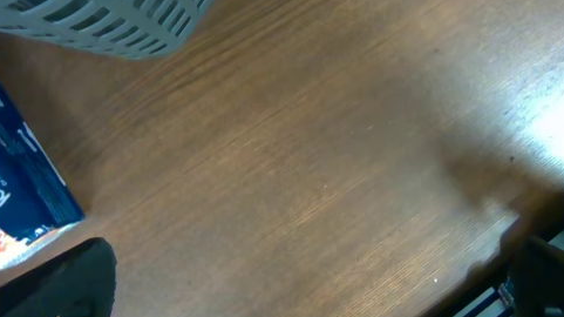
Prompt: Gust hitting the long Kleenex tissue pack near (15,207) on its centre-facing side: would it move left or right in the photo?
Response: Left.

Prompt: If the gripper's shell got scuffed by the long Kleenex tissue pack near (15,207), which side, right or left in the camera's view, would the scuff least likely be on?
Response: Right.

